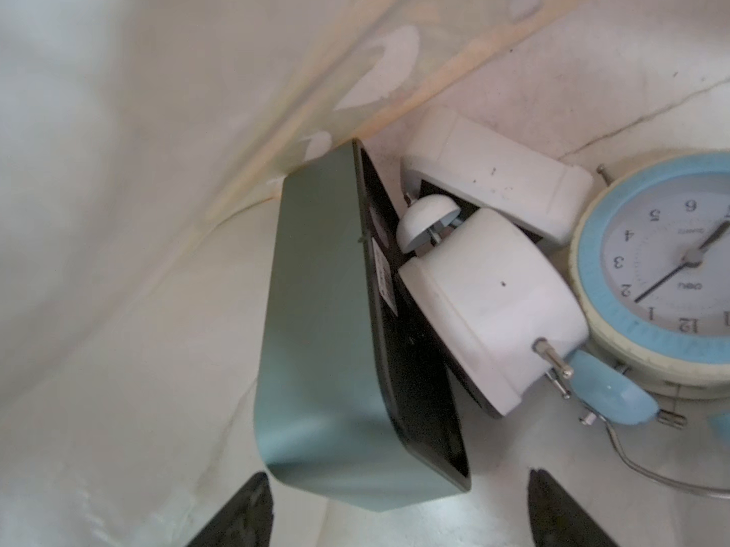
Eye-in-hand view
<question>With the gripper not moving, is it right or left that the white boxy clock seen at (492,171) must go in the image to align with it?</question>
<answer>left</answer>
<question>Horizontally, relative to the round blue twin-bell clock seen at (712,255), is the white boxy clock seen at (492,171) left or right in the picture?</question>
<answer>left</answer>
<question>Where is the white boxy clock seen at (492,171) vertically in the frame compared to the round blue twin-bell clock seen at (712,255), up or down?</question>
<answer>up</answer>
